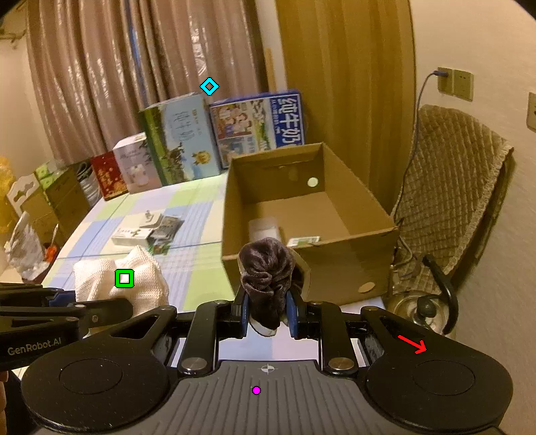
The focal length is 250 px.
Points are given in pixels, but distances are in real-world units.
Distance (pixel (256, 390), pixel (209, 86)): 164.0 cm
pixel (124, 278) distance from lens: 16.9 cm
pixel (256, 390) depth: 4.9 cm
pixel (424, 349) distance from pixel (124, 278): 19.1 cm
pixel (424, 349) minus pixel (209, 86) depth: -129.3 cm
